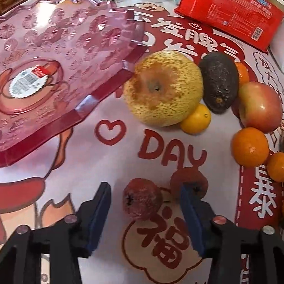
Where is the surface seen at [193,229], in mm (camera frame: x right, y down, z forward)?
(27, 45, 78)

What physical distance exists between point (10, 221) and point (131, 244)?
113mm

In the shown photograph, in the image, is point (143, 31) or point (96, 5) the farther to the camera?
point (96, 5)

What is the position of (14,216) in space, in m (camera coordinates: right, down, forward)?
(-0.115, 0.067, 0.112)

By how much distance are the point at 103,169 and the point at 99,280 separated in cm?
10.0

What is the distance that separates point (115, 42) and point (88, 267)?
214mm

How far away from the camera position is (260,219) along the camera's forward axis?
0.15 m

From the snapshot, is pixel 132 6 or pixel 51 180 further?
pixel 132 6

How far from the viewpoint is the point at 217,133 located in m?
0.19

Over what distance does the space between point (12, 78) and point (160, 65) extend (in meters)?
0.20

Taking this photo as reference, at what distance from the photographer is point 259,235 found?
5.9cm

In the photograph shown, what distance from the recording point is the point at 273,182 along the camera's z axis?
176mm

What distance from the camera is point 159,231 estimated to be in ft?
0.43

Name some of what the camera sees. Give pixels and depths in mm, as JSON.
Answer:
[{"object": "small yellow citrus", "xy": [195, 119], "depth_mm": 154}]

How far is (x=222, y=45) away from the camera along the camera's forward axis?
1.003 ft

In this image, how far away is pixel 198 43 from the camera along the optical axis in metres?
0.28

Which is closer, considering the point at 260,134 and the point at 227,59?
the point at 260,134

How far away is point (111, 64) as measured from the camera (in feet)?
0.45
